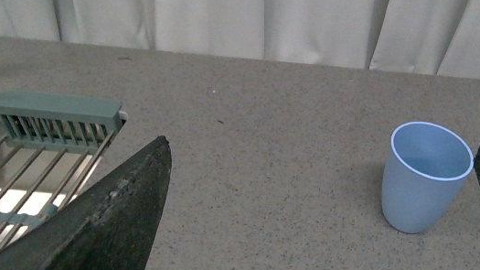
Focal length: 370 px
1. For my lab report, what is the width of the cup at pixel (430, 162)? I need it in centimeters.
6.8 cm
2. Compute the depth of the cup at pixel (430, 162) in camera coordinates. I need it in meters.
0.403 m
